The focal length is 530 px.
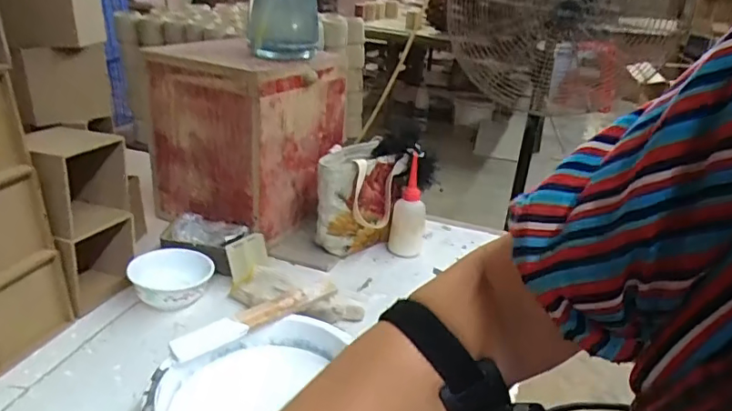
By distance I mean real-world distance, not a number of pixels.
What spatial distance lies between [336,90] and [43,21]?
1.493ft

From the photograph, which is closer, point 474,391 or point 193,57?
point 474,391

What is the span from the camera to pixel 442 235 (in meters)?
1.01

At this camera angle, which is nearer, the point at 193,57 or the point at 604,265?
the point at 604,265

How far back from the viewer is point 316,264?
2.909ft

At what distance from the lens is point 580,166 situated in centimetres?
26.5

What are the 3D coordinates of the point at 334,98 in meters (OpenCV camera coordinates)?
(-0.057, -0.193, 0.956)

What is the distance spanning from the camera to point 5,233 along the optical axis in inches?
23.63

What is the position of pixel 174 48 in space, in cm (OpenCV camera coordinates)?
(-31.2, -25.6, 86.4)

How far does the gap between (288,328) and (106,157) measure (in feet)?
1.21

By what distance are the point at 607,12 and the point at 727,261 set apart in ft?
4.83

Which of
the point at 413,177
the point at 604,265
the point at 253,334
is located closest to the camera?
the point at 604,265

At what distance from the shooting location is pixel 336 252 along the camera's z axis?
2.976ft

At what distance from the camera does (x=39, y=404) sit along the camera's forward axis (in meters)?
0.59

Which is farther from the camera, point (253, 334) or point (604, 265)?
point (253, 334)

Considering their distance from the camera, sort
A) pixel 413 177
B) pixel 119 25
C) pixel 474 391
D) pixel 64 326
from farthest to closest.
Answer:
pixel 119 25 > pixel 413 177 > pixel 64 326 > pixel 474 391

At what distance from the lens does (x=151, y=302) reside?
0.73 metres

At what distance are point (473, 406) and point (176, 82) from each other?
71.5cm

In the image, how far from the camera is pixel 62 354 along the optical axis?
653 mm

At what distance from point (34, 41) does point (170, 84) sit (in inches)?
7.79

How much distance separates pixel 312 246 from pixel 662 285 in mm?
740

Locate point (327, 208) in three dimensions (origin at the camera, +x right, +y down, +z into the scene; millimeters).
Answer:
(-63, 5, 868)

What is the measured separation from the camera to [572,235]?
0.24 m
